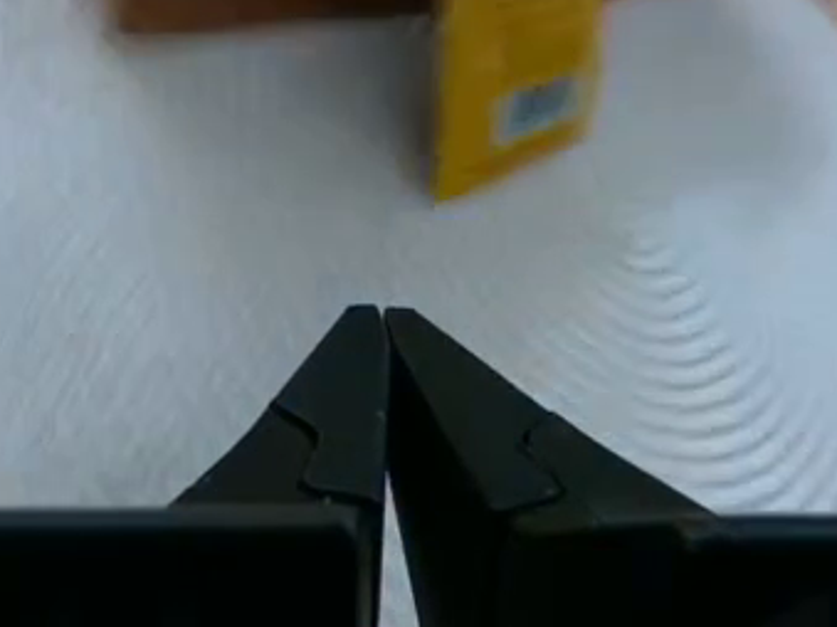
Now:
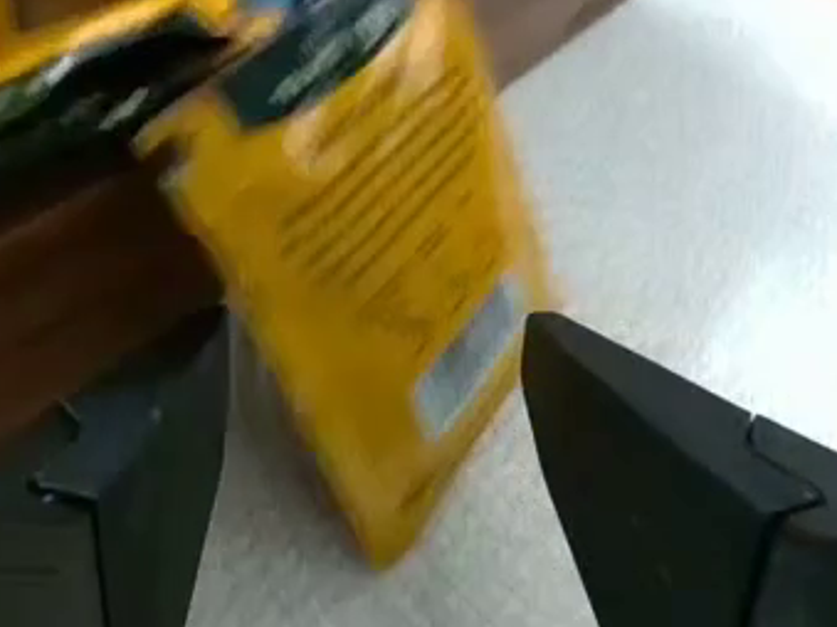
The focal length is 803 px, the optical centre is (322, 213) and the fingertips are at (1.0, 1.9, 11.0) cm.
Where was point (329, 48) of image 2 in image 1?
out of view
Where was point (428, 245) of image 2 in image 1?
[551, 15]
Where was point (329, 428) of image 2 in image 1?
[449, 95]
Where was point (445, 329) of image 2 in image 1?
[530, 77]
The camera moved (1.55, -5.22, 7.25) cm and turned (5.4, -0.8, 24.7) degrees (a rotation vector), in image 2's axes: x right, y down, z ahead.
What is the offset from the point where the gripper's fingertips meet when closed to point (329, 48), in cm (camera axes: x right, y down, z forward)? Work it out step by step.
Same point in image 1: out of view, so can't triangulate
Depth ≈ 10.5 cm
Right of the camera = (x - centre x) · depth / focal length = (329 - 322) · 10.5 / 803 = 0.1 cm
Down from the camera = (y - centre y) · depth / focal length = (48 - 213) · 10.5 / 803 = -2.2 cm
From the fingertips = (right, down, depth) - fingertips = (0.1, -2.2, 10.5) - (1.0, 1.9, 11.0) = (-0.9, -4.1, -0.5) cm
Between the fingers? no
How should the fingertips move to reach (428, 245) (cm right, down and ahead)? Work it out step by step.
Same point in image 1: (551, 15)
Lens distortion: small
With the camera's turn undone = (551, 15) rotated by (-5.4, 0.8, -24.7) degrees = (471, 13)
Shift in y = 13 - 245 = -232 px
Pixels from centre = 13 - 213 = -200 px
Depth = (focal length · move down - pixels from centre · move ahead) / shift = (803 · (-5.22) - (-200) · 7.25) / (-232) = (-4191.66 - (-1450)) / (-232) = -2741.66 / (-232) = 11.8 cm
Right of the camera = (x - centre x) · depth / focal length = (428 - 322) · 11.8 / 803 = 1.6 cm
Down from the camera = (y - centre y) · depth / focal length = (245 - 213) · 11.8 / 803 = 0.5 cm
From the fingertips = (right, down, depth) - fingertips = (1.6, 0.5, 11.8) - (1.0, 1.9, 11.0) = (0.6, -1.4, 0.8) cm
Between the fingers? maybe
